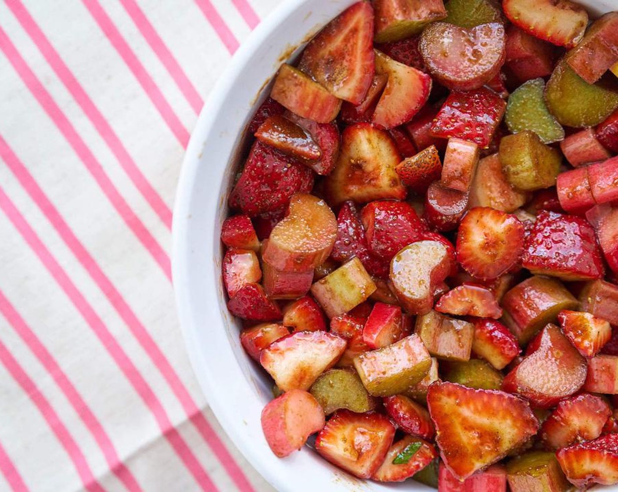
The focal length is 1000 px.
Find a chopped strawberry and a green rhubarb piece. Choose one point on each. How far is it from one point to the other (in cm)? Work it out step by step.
Chopped strawberry: at (478, 425), depth ≈ 31.9 cm
Green rhubarb piece: at (342, 392), depth ≈ 32.1 cm
Gap across the image ≈ 4.5 cm
Depth gap = 32.1 − 31.9 = 0.2 cm
Straight-line distance = √(gap across the image² + depth gap²) = √(4.5² + 0.2²) = 4.5 cm
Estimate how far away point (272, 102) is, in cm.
31.6
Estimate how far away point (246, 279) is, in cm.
32.2
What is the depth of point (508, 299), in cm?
33.8
